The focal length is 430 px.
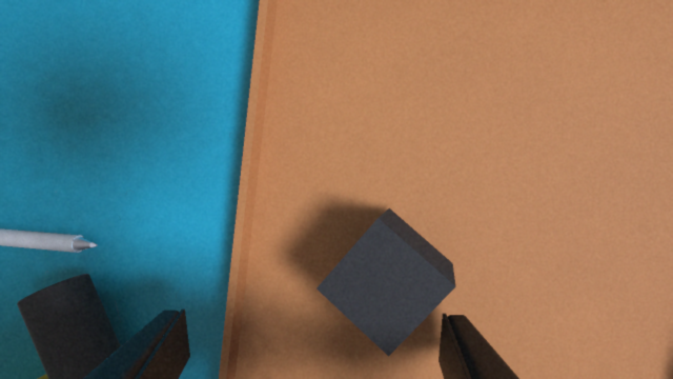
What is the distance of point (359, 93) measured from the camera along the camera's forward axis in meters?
0.143

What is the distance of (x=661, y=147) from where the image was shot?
12.4cm

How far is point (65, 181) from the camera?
0.582 ft

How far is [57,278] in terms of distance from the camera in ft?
0.595

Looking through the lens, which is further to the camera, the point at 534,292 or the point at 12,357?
the point at 12,357

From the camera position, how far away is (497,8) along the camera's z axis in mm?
132

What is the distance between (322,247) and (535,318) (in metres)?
0.073

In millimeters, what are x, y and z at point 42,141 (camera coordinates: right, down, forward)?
(-124, -20, 179)

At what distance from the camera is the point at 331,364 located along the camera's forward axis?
0.497 feet

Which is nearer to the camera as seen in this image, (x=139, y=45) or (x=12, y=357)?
(x=139, y=45)

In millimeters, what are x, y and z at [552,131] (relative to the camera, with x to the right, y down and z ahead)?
(66, -18, 130)

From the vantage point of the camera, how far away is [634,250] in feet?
0.416

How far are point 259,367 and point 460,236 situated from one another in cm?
8.8

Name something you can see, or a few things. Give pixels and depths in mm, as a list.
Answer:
- tray [473,168]: 136 mm
- block [389,281]: 117 mm
- charger [68,327]: 156 mm

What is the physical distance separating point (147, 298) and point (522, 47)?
0.164 meters

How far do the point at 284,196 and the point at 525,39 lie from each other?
9.3 centimetres

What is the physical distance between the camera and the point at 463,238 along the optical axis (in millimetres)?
138
